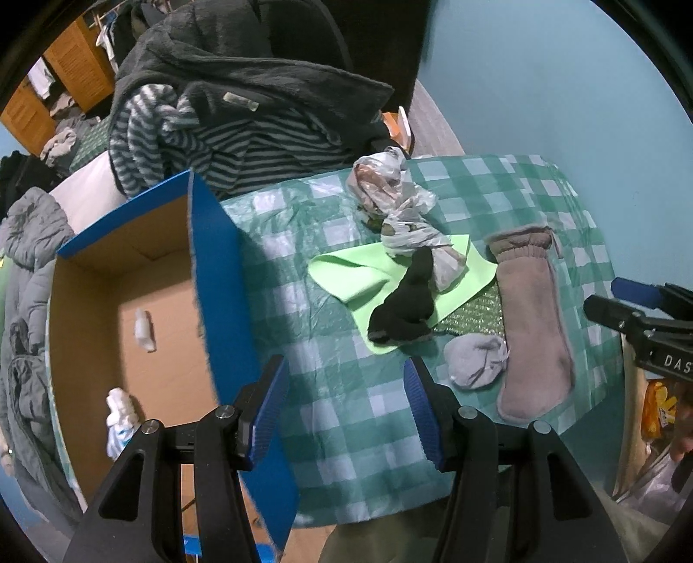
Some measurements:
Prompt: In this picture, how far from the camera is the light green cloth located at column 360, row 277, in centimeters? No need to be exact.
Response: Approximately 26cm.

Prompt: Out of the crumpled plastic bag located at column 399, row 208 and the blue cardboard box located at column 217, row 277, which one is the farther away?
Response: The crumpled plastic bag.

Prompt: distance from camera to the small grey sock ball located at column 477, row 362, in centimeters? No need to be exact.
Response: Approximately 20cm.

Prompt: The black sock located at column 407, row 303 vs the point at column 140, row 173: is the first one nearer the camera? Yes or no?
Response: Yes.

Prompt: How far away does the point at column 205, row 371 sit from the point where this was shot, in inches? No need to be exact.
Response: Approximately 10in.

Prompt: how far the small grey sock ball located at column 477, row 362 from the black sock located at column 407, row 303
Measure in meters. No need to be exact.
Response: Approximately 0.08m.

